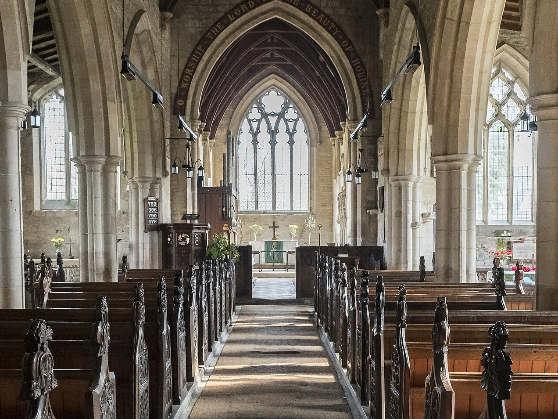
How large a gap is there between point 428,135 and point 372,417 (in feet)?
31.5

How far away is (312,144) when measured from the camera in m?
24.6

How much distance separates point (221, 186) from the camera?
1846 centimetres

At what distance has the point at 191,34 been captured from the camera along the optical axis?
1443cm

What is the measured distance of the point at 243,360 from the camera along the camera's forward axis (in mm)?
6314

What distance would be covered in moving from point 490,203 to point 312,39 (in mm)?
6128

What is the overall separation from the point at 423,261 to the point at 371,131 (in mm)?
6438

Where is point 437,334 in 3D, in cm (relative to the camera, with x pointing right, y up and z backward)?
(65, -51, -245)

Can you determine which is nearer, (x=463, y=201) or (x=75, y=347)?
(x=75, y=347)

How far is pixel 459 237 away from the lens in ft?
27.7

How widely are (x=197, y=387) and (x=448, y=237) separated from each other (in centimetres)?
472

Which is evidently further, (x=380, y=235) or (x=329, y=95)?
(x=329, y=95)

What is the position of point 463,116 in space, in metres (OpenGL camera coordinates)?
(2.54, 1.28, -8.41)

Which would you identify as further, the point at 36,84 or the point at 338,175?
the point at 338,175

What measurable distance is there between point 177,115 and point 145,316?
11.2 meters

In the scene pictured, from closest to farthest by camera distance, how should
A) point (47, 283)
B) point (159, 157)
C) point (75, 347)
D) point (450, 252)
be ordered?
point (75, 347)
point (47, 283)
point (450, 252)
point (159, 157)

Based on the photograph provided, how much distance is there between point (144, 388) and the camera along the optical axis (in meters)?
3.38

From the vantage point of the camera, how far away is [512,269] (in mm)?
11830

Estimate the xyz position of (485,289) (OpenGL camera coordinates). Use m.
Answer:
(2.10, -0.82, -6.13)

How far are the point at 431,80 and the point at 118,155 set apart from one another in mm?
4818

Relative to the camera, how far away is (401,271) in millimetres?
8429

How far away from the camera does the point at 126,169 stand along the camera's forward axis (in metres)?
13.0

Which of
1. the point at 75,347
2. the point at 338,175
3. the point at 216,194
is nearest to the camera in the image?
the point at 75,347
